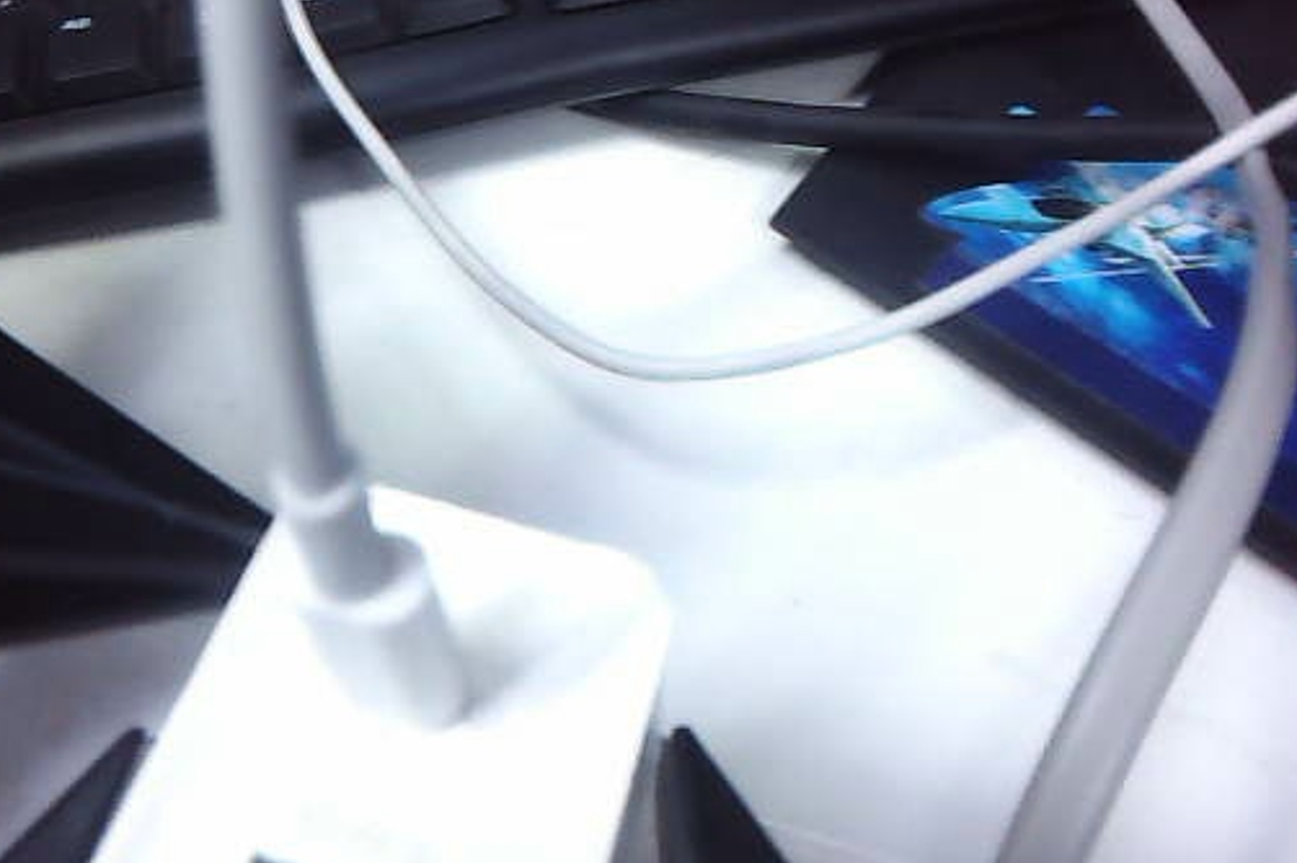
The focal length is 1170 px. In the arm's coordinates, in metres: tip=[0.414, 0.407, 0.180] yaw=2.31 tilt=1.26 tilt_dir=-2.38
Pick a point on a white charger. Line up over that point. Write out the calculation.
White charger: at (430, 773)
Going straight down, the gripper lands at: (408, 758)
Gap right in the image ≈ 0.003 m
Gap up in the image ≈ -0.006 m
Image right, in the arm's axes = (cos(yaw), sin(yaw)) = (cos(2.31), sin(2.31)) = (-0.674, 0.739)
Image up, in the arm's axes = (-sin(yaw), cos(yaw)) = (-0.739, -0.674)
Move = gap right × image right + gap up × image up = 0.003 × (-0.674, 0.739) + (-0.006) × (-0.739, -0.674) = (0.002, 0.006) m
Target = tip + move = (0.414, 0.407) + (0.002, 0.006) = (0.416, 0.413) m
Distance to move = √(0.002² + 0.006²) = 0.006 m
Already lined up (within 0.02 m)? 0.006 < 0.02, so yes
